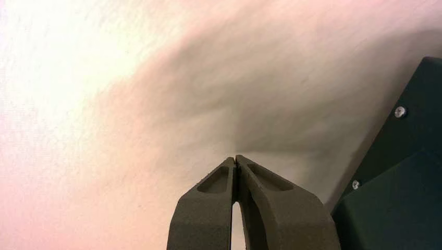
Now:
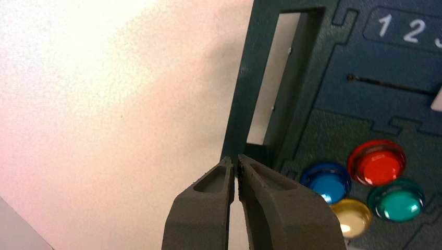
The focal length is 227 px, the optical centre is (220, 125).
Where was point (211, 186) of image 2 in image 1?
on the gripper
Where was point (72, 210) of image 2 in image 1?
out of view
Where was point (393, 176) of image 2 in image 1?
out of view
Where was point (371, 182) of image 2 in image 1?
out of view
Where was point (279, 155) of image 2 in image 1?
moved
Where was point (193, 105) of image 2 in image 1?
hidden
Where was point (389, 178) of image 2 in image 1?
out of view
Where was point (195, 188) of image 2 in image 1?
on the gripper
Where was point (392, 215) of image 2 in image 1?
out of view
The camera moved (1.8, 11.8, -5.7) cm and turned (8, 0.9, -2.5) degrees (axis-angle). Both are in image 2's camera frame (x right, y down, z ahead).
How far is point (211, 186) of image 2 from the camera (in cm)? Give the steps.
In image 1: it moves with the camera, so can't triangulate
Depth by eye ≈ 9.3 cm
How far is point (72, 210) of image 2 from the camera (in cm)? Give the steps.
In image 1: out of view, so can't triangulate
Depth by eye ≈ 33.7 cm
